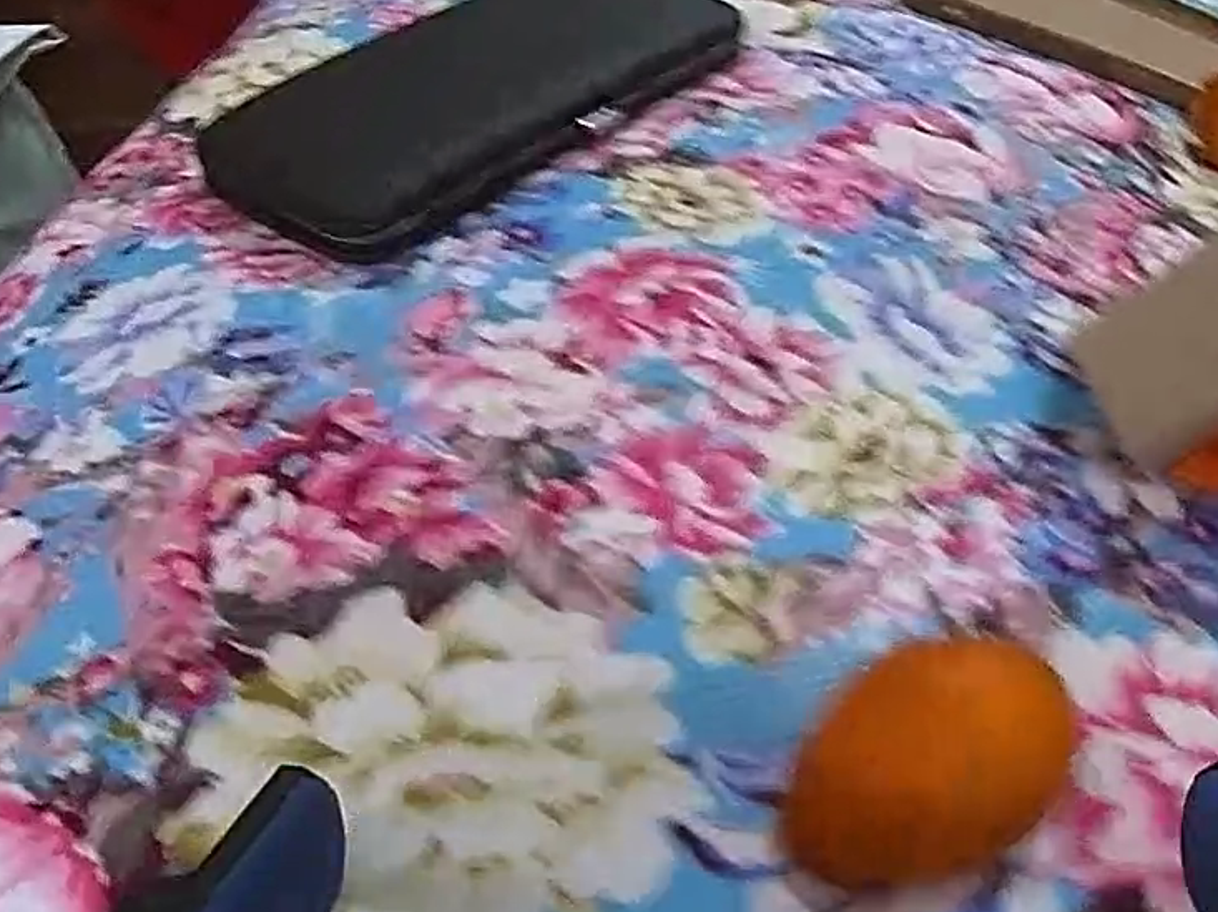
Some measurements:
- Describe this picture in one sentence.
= A black case and an orange, rounded fruit rest on a colourful flowered cloth, with brown pieces at the right and two dark blue gripper tips at the bottom.
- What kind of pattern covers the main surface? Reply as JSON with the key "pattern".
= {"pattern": "floral"}
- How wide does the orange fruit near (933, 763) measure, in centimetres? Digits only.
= 3.9
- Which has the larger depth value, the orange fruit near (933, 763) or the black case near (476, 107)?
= black case
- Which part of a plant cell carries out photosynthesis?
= The chloroplast
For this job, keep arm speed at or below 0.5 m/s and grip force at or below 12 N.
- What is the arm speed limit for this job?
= The arm speed limit is 0.5 m/s.
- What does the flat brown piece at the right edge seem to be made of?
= It seems to be made of cardboard.
